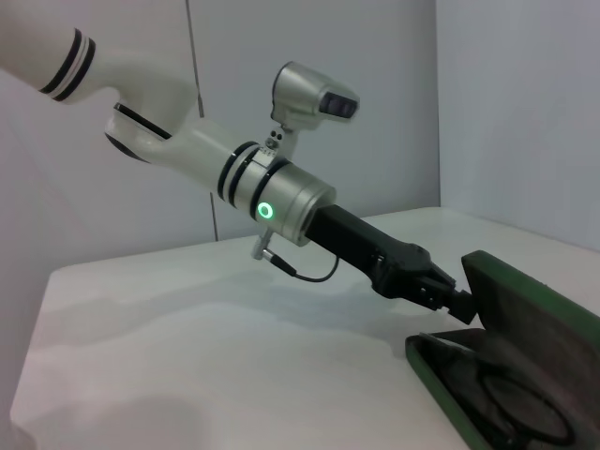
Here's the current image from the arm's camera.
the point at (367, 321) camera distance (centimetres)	56.3
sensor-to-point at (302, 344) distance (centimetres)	52.3
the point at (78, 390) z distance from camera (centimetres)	47.5
